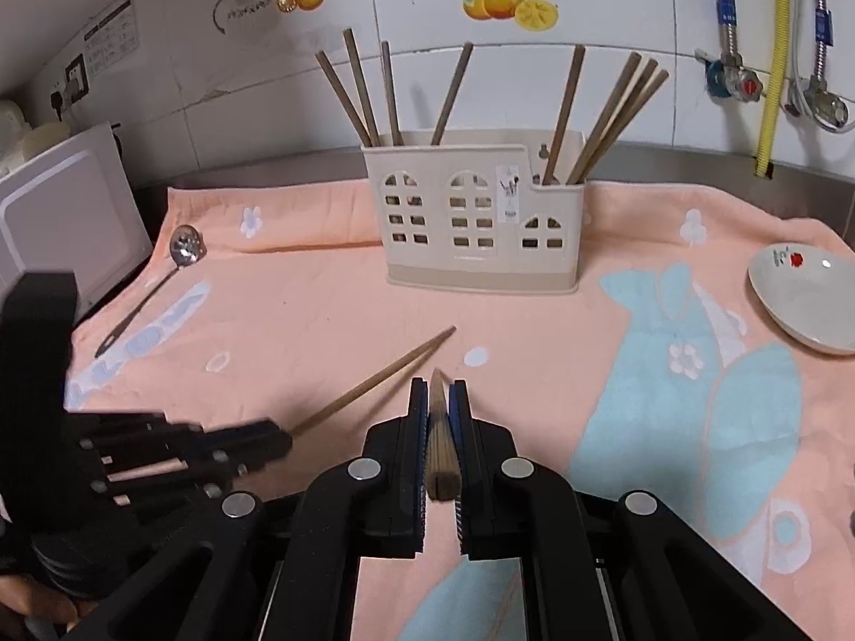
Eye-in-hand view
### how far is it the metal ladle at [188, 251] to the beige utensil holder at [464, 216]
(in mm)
428 mm

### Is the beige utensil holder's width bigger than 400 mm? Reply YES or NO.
NO

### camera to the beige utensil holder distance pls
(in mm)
344 mm

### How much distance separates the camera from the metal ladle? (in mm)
519 mm

